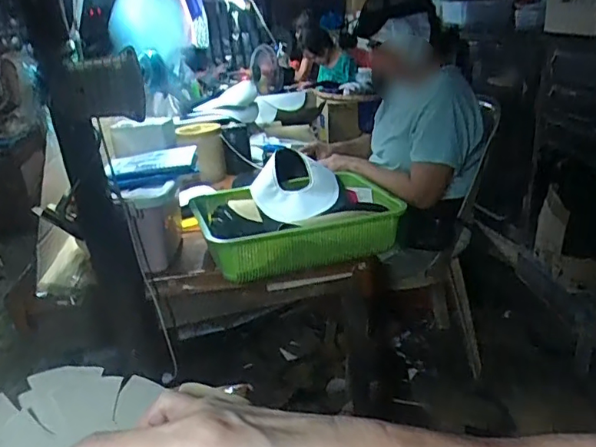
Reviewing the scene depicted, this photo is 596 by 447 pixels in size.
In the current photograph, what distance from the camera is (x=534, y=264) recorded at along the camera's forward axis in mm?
1702

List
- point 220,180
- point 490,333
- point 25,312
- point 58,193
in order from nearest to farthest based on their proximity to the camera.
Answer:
point 58,193, point 25,312, point 220,180, point 490,333

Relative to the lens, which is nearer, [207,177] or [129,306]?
[129,306]

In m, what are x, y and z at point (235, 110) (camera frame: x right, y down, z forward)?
(-0.197, -0.357, 1.685)

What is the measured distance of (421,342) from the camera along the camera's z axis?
5.831 ft

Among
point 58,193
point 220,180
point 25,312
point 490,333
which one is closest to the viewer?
point 58,193

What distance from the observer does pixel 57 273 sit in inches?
42.57

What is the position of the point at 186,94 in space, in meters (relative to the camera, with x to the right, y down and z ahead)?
(-0.531, -0.615, 2.542)

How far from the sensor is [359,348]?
1.669 metres

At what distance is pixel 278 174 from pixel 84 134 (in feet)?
1.466

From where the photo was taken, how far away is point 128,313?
1034mm

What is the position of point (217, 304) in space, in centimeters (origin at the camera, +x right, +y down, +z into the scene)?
(-16.4, 16.5, 109.1)

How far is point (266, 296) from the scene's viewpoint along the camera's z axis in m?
1.109

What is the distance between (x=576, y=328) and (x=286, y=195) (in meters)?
1.032

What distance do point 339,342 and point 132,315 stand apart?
81.2 cm

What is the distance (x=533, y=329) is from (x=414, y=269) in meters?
0.560

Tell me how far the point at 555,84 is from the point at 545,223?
0.363 m

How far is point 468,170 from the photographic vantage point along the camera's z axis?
1.382 meters

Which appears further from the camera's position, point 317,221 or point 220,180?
point 220,180

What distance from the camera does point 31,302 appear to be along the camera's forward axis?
102.3cm

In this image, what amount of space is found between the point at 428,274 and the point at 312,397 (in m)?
0.513

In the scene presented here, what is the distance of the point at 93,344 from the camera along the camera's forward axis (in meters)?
1.062

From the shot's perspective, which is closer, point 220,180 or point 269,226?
point 269,226
